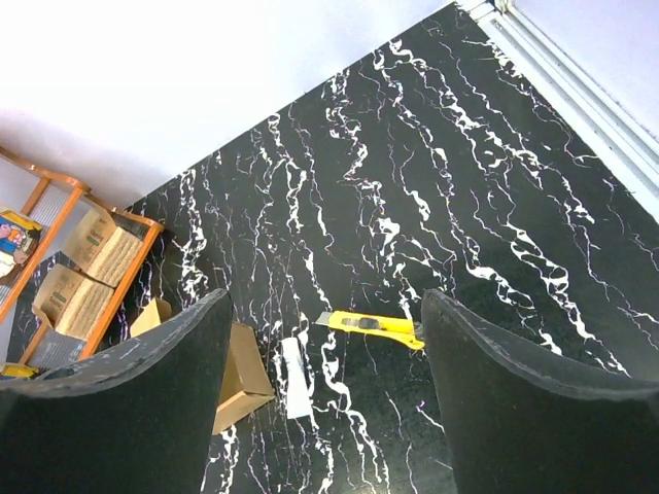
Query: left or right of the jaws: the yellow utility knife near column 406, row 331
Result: right
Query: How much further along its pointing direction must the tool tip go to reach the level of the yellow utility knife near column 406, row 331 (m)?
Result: about 0.15 meters
